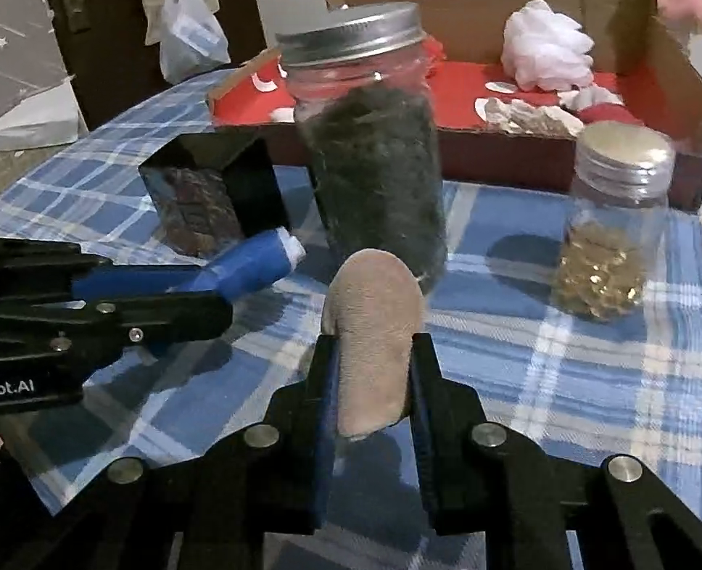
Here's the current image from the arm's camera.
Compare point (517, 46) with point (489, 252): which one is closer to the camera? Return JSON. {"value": "point (489, 252)"}
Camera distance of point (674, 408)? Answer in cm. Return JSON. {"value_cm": 13.5}
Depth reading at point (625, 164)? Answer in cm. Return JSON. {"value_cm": 12.9}
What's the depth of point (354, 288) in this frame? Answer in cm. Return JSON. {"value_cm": 12.2}
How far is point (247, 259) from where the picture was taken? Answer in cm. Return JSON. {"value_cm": 16.8}
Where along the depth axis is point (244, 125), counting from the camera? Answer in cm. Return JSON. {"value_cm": 31.2}
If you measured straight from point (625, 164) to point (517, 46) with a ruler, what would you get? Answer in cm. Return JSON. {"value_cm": 28.4}
